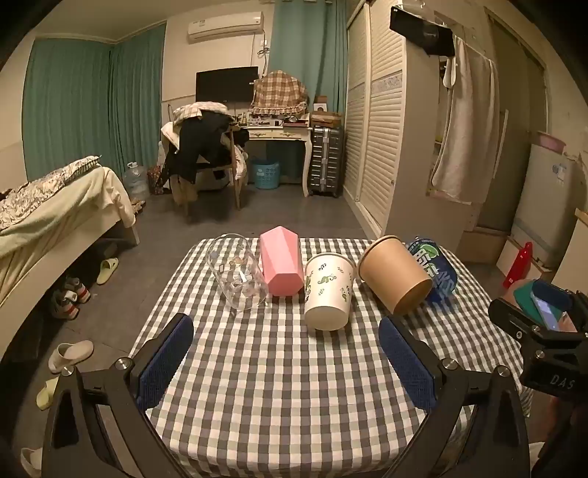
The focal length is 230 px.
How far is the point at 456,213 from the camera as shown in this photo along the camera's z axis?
109.8cm

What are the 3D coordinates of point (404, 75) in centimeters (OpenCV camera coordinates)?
(59.1, -87.5, 75.0)

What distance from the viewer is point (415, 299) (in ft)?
0.88

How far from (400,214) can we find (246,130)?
4.539 ft

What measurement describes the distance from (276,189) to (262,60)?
158.8 centimetres

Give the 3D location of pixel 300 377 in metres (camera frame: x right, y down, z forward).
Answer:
(0.015, 0.135, 0.215)

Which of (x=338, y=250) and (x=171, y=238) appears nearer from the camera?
(x=338, y=250)

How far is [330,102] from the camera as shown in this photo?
2.09m

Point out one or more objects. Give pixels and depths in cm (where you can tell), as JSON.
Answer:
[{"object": "pink faceted cup", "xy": [281, 265], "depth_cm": 30.8}, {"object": "white leaf-print paper cup", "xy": [329, 291], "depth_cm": 25.5}, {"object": "blue printed cup", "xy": [436, 270], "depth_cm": 27.9}, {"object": "wardrobe", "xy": [382, 121], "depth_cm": 126.1}, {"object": "bed", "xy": [55, 213]}, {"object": "brown paper cup", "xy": [395, 276], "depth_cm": 26.7}]

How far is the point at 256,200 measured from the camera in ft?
7.05

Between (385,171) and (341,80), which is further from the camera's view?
(341,80)

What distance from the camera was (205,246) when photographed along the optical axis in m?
0.44

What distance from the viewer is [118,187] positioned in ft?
3.61

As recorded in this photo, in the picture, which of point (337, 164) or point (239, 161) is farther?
point (337, 164)

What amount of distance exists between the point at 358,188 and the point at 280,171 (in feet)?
3.19

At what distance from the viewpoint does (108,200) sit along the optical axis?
3.343ft

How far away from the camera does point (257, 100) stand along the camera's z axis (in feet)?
6.54

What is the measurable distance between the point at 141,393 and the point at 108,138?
3.77 meters
